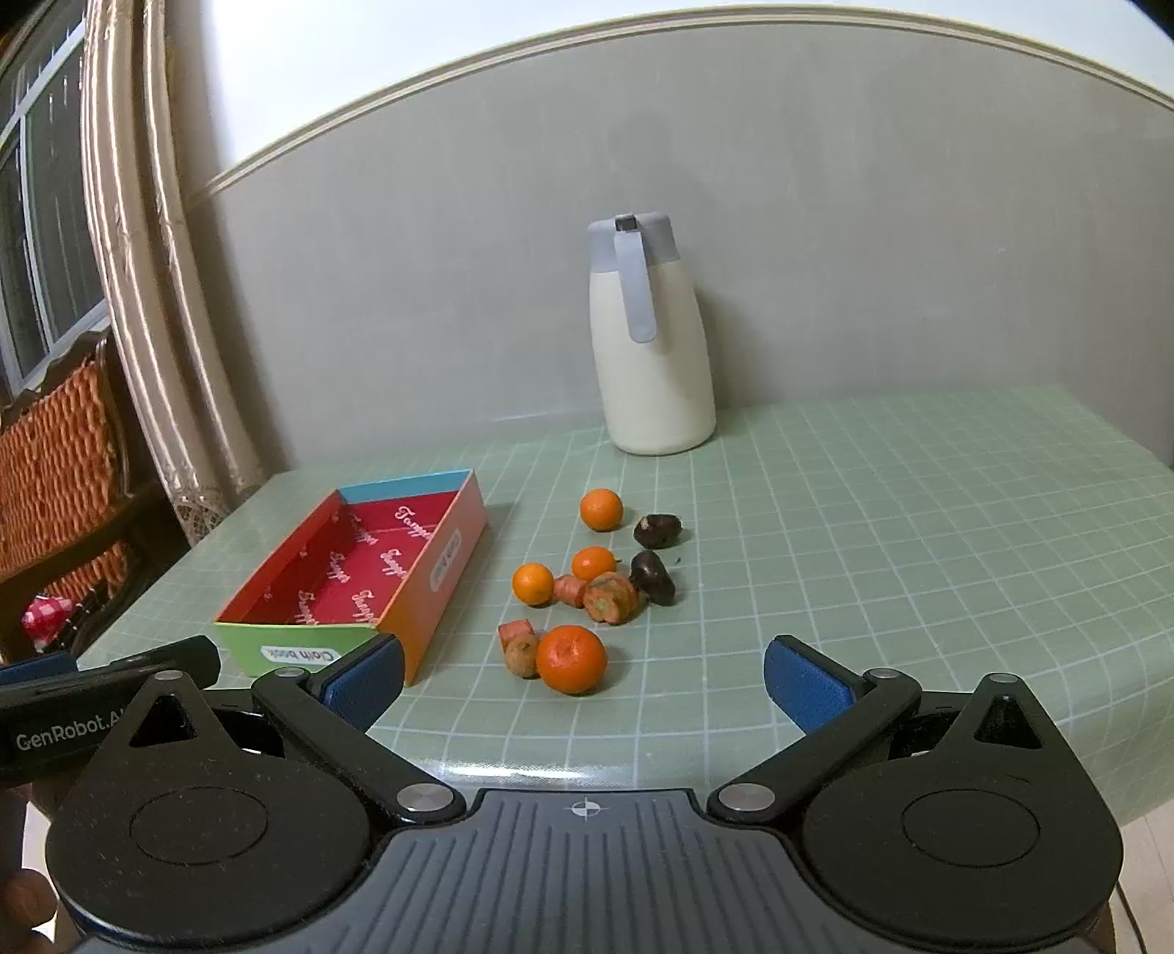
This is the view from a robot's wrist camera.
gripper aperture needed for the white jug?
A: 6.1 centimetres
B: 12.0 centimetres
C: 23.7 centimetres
B: 12.0 centimetres
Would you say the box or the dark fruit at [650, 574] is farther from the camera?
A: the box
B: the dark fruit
A: the box
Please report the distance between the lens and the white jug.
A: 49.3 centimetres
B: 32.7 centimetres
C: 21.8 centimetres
A: 49.3 centimetres
